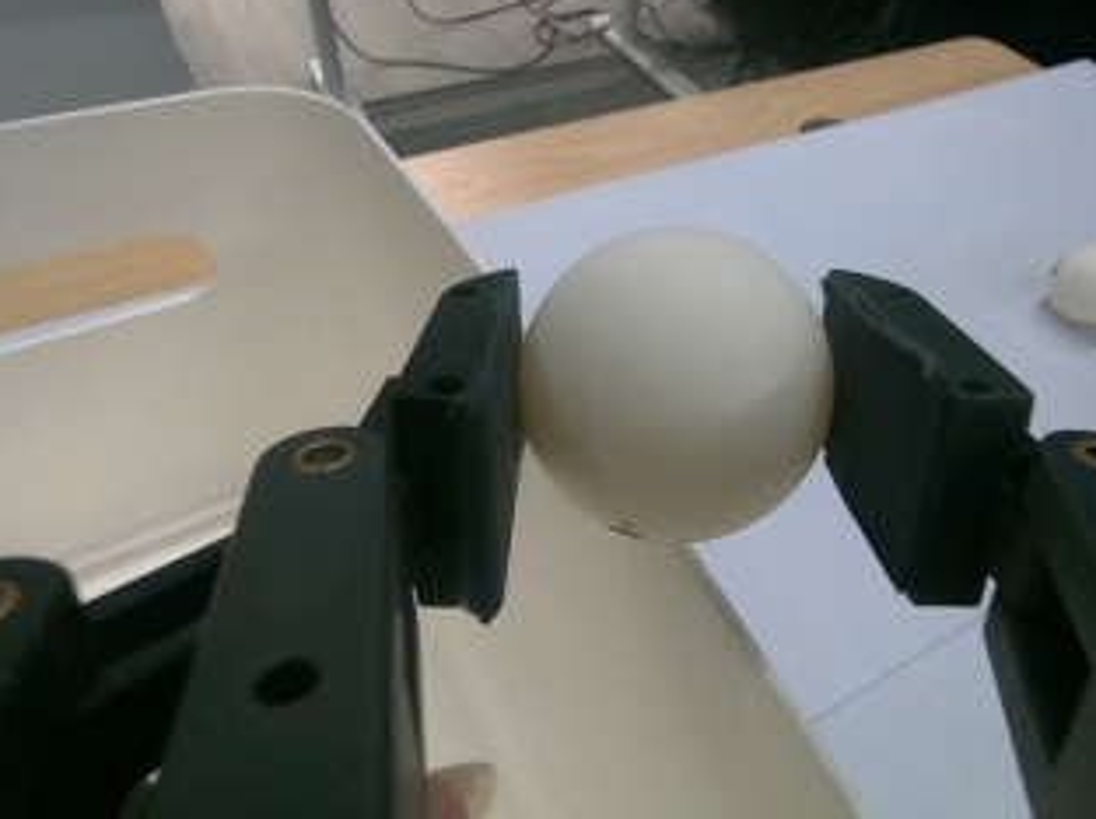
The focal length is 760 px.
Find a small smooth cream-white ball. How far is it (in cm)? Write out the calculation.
Pixel: (677, 372)
Opposite edges: (677, 229), (677, 540)
Span in pixels = 540 − 229 = 311 px
True span ≈ 4.3 cm
Depth = focal length × true span / span in pixels = 760 × 4.3 / 311 = 10.5 cm
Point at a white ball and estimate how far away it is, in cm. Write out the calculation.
Pixel: (1094, 274)
Opposite edges: (1092, 246), (1092, 323)
Span in pixels = 323 − 246 = 77 px
True span ≈ 3.8 cm
Depth = focal length × true span / span in pixels = 760 × 3.8 / 77 = 37.5 cm
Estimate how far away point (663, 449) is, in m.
0.097
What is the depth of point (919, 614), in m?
0.274
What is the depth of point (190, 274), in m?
0.368
